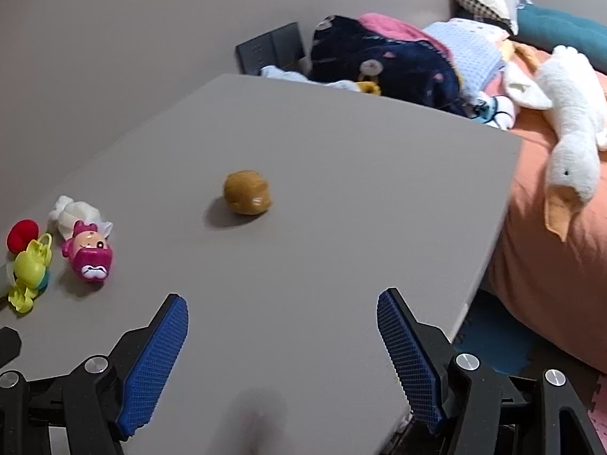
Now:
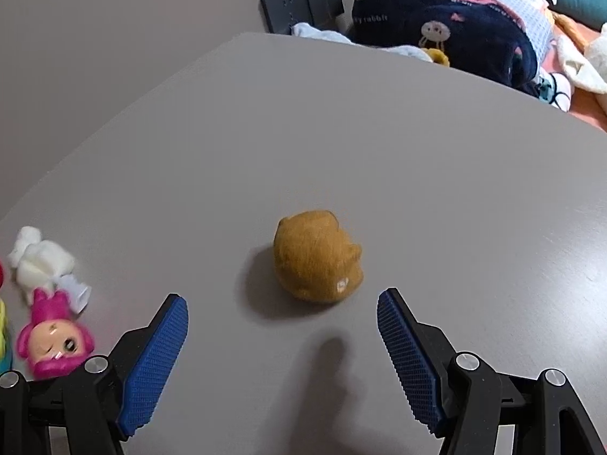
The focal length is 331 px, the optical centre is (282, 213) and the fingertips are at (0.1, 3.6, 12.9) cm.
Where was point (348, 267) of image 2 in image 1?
[260, 190]
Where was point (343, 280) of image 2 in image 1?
[257, 198]
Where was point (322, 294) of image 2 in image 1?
[246, 206]
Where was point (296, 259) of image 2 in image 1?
[231, 186]
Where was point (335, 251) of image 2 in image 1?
[251, 181]
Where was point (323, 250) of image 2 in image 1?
[245, 181]
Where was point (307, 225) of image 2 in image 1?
[240, 173]
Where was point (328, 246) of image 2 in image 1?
[248, 179]
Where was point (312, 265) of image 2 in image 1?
[239, 188]
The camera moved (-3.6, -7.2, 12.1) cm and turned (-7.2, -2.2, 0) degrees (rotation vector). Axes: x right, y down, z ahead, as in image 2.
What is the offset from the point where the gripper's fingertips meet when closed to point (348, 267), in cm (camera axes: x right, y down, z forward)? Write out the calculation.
Match in image 1: (260, 190)
Lens distortion: small
Corrected for the turn = (260, 190) rotated by (7.2, 2.2, 0) degrees = (272, 148)
Shift in y = 148 - 267 = -119 px
Pixels from centre = 148 - 213 = -65 px
Depth = (focal length · move down - pixels from centre · move ahead) / shift = (331 · (-7.2) - (-65) · 12.1) / (-119) = (-2383.2 - (-786.5)) / (-119) = -1596.7 / (-119) = 13.4 cm
Right of the camera = (x - centre x) · depth / focal length = (348 - 282) · 13.4 / 331 = 2.7 cm
Down from the camera = (y - centre y) · depth / focal length = (267 - 213) · 13.4 / 331 = 2.2 cm
From the fingertips = (right, down, depth) - fingertips = (2.7, 2.2, 13.4) - (0.1, 3.6, 12.9) = (2.6, -1.4, 0.5) cm
Between the fingers? maybe
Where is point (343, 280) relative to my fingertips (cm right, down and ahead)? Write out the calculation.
Match in image 1: (257, 198)
Lens distortion: small
Corrected for the turn = (257, 198) rotated by (7.2, 2.2, 0) degrees = (270, 156)
Shift in y = 156 - 280 = -124 px
Pixels from centre = 156 - 213 = -57 px
Depth = (focal length · move down - pixels from centre · move ahead) / shift = (331 · (-7.2) - (-57) · 12.1) / (-124) = (-2383.2 - (-689.7)) / (-124) = -1693.5 / (-124) = 13.7 cm
Right of the camera = (x - centre x) · depth / focal length = (343 - 282) · 13.7 / 331 = 2.5 cm
Down from the camera = (y - centre y) · depth / focal length = (280 - 213) · 13.7 / 331 = 2.8 cm
From the fingertips = (right, down, depth) - fingertips = (2.5, 2.8, 13.7) - (0.1, 3.6, 12.9) = (2.4, -0.8, 0.8) cm
Between the fingers? maybe
